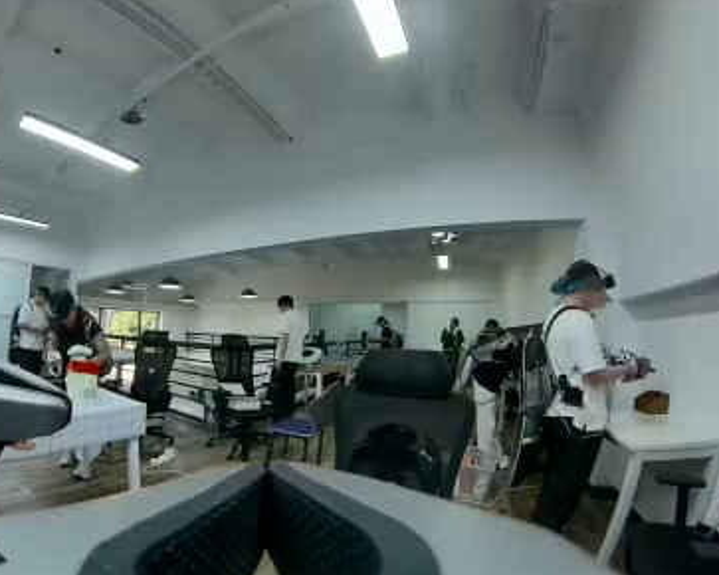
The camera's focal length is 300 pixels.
**Question:** Camera-to-bag at (401, 460) range in meters?
**Answer:** Estimated at 0.8 meters.

**Question:** What's the distance from my viewpoint to the point at (161, 159) in meters?
**Answer:** Roughly 3.5 meters from the viewpoint.

**Question:** how about the point at (228, 110), is it farther than 1.4 meters from the camera
Reply YES or NO.
**Answer:** YES.

**Question:** Which one is deeper in the image, the point at (278, 90) or the chair at (407, 397)?
**Answer:** That would be the point at (278, 90).

**Question:** How far is it from the bag at (401, 460) over to the point at (256, 209) in meters?
**Answer:** That's roughly 3.2 meters.

**Question:** Compute the norm of the vector from the point at (278, 90) to the chair at (407, 397). Use meters.
**Answer:** Roughly 3.0 meters in a straight line.

**Question:** Quick one: the point at (365, 163) nearer the lens than the point at (414, 379)? Reply YES or NO.
**Answer:** NO.

**Question:** depth of the point at (44, 211)
Use meters.
**Answer:** It's roughly 3.8 meters from the lens.

